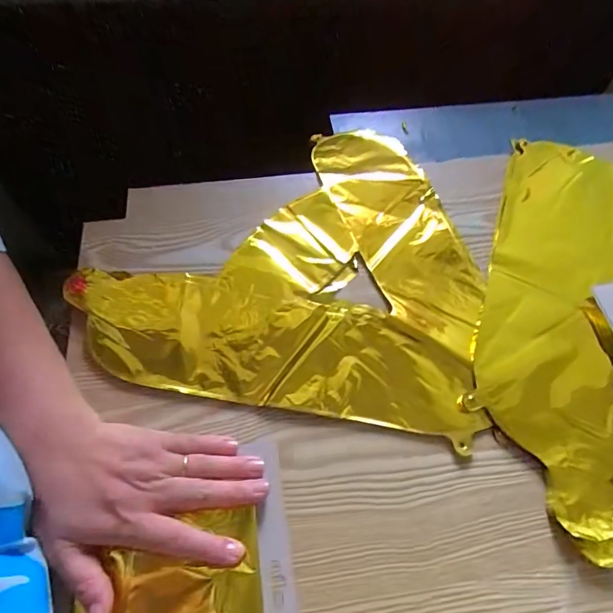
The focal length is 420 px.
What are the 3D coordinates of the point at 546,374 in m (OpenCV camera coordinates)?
(0.208, 0.059, 0.363)

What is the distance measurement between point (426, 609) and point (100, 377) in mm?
311

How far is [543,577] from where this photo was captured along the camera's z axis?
299 millimetres

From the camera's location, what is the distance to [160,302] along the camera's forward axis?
39.7cm

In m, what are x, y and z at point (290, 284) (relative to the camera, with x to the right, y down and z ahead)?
(-0.016, -0.022, 0.407)

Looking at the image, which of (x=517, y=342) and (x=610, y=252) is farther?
(x=610, y=252)

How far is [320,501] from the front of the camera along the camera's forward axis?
32.0cm

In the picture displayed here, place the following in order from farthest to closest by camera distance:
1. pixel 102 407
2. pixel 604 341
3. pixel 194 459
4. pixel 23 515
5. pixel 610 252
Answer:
pixel 610 252 > pixel 604 341 > pixel 102 407 > pixel 194 459 > pixel 23 515

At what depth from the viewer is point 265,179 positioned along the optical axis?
18.75 inches

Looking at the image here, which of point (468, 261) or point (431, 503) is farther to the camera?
point (468, 261)

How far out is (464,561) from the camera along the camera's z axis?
0.303 metres

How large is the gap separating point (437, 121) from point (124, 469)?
1.796ft

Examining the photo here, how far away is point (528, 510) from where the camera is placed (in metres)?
0.318

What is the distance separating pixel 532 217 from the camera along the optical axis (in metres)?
0.453

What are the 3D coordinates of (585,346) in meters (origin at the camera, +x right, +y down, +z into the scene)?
(0.254, 0.037, 0.383)

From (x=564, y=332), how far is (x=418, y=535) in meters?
0.227

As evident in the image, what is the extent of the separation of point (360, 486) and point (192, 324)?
0.204 meters

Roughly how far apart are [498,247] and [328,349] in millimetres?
213

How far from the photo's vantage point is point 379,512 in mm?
318

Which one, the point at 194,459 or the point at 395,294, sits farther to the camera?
the point at 395,294

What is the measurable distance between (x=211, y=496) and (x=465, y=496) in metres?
0.193

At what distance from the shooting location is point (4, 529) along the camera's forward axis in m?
0.247

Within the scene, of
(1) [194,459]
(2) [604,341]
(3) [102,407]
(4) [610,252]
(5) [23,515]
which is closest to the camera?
(5) [23,515]
